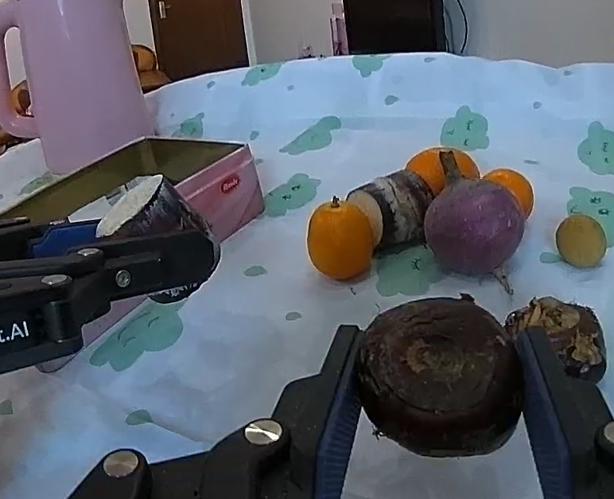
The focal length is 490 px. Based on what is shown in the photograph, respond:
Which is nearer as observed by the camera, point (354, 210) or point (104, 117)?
point (354, 210)

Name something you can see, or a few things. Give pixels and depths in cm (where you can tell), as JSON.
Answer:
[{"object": "purple root", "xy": [474, 227], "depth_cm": 21.8}, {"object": "pink kettle", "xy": [83, 79], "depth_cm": 46.0}, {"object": "tin", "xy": [230, 185], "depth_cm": 32.1}, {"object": "dark brown water chestnut", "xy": [440, 370]}, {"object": "longan", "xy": [579, 239], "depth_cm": 22.0}]

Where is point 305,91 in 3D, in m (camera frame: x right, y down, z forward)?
(-0.006, -0.163, 0.497)

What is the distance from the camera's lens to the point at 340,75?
0.485 meters

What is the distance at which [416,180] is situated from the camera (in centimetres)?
26.9

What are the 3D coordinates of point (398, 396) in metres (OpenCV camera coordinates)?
(0.018, 0.031, 0.098)

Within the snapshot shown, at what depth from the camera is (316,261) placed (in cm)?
25.7

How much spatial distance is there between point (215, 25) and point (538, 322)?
460.6cm

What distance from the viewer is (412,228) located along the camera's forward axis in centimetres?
26.5

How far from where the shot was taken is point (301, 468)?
0.075 metres

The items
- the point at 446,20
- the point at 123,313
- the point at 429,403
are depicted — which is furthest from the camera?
the point at 446,20

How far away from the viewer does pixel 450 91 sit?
42.4cm

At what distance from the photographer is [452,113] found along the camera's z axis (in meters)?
0.417

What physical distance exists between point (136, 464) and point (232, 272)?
0.213m

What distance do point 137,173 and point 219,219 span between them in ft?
0.500

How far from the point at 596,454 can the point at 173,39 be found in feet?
15.170

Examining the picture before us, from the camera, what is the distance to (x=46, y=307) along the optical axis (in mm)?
106

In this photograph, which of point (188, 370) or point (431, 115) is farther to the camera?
point (431, 115)
